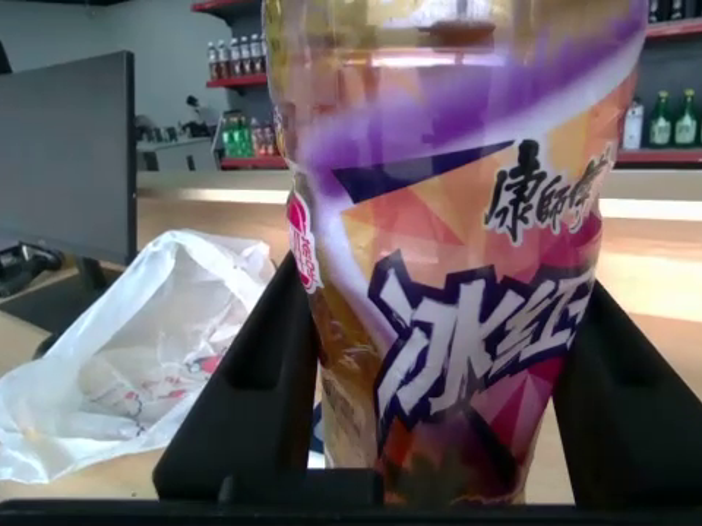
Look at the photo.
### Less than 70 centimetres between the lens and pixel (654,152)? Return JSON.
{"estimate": false}

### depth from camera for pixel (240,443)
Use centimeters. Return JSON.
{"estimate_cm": 7.1}

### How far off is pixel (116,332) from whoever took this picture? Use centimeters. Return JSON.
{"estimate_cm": 59.8}

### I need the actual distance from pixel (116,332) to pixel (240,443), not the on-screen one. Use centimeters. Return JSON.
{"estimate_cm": 59.3}

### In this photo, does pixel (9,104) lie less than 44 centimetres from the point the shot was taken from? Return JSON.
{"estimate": false}

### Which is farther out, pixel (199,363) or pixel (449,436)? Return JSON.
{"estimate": "pixel (199,363)"}

